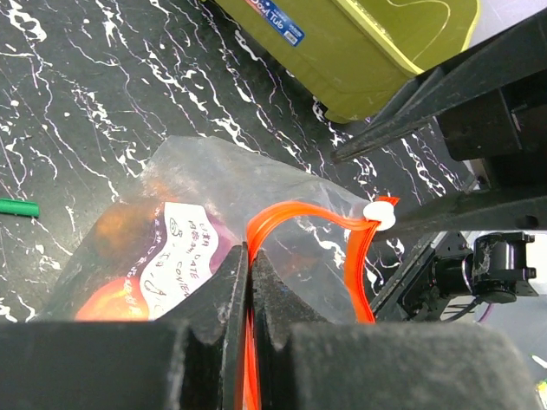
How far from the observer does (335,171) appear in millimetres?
562

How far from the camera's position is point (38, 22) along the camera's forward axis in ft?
1.315

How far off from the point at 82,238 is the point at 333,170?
0.352m

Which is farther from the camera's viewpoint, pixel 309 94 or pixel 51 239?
pixel 309 94

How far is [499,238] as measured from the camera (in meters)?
0.503

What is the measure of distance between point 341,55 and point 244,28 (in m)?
0.143

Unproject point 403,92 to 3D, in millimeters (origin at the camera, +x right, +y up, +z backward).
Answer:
(77, 67, -227)

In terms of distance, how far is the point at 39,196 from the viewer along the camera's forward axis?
35.6cm

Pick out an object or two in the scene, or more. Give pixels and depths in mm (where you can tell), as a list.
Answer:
- red-orange zipper (301, 210)
- green cap (14, 207): 336 mm

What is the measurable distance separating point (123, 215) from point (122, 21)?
250mm

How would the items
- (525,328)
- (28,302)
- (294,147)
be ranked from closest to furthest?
(28,302) < (294,147) < (525,328)

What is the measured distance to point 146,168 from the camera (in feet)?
1.354

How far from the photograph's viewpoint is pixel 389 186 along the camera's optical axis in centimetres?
61.3

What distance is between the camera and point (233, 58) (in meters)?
0.524

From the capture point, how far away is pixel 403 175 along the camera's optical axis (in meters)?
0.637

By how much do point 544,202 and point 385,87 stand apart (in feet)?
1.078

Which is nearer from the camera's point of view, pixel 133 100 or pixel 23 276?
pixel 23 276

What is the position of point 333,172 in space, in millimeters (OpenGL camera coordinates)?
(88, 47, -560)
